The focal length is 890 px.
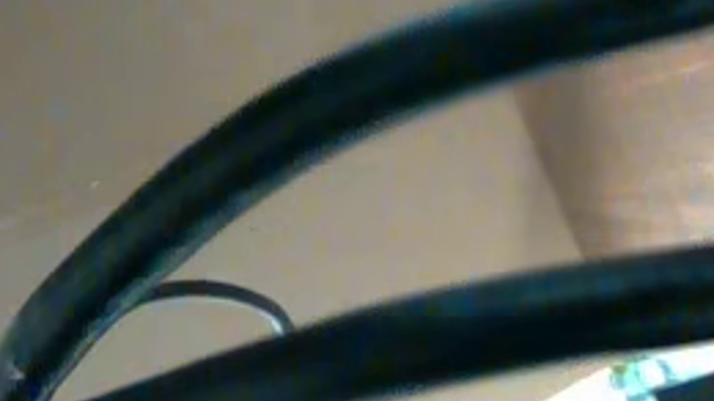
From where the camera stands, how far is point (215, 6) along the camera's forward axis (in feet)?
3.026

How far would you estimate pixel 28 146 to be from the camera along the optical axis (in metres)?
0.888

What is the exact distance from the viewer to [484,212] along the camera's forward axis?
96.5cm

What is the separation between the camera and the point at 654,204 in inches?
30.46

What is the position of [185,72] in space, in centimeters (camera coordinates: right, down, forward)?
(-17.1, -12.9, 91.5)

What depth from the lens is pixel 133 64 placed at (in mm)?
907

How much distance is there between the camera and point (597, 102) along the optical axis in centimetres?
79.5

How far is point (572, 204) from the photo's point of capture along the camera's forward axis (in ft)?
3.123

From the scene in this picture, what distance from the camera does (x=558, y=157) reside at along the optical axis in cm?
93.0

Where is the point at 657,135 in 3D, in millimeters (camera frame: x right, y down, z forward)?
(248, -53, 717)

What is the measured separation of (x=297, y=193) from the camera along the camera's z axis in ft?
3.052
